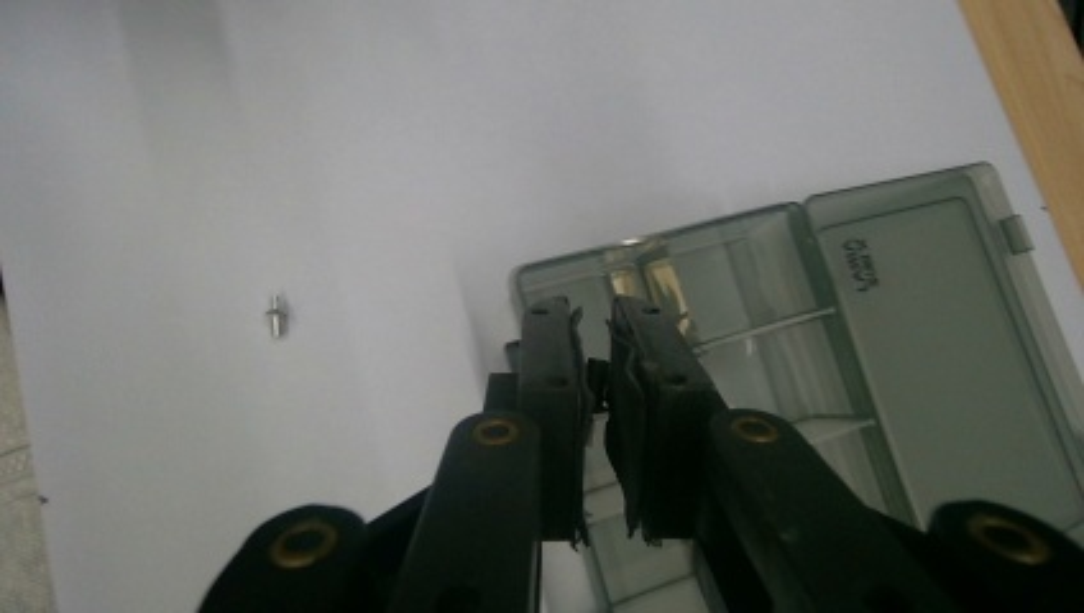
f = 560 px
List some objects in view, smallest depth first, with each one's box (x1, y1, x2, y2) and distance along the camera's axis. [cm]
1. small brass metal part: [268, 518, 337, 570]; 6.8 cm
2. small brass metal part: [966, 513, 1053, 567]; 6.9 cm
3. small brass metal part: [731, 416, 780, 444]; 8.5 cm
4. small brass metal part: [473, 419, 519, 447]; 8.6 cm

